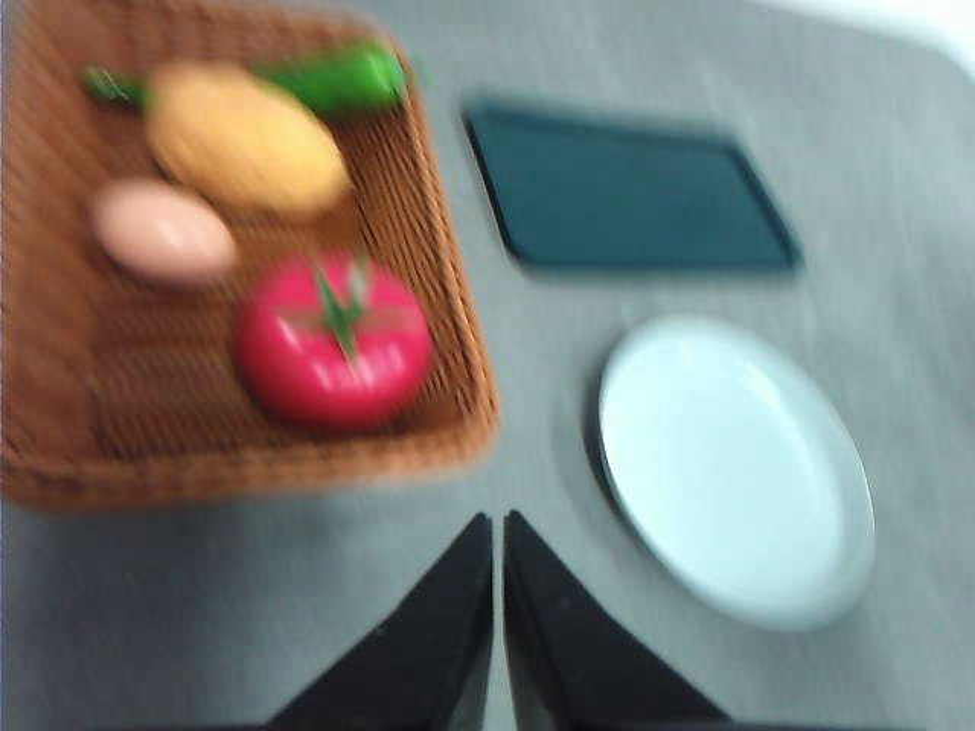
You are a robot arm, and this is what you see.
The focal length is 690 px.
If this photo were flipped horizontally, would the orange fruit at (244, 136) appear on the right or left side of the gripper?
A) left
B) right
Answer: B) right
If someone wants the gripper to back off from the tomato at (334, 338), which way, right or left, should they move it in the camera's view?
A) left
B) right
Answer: B) right
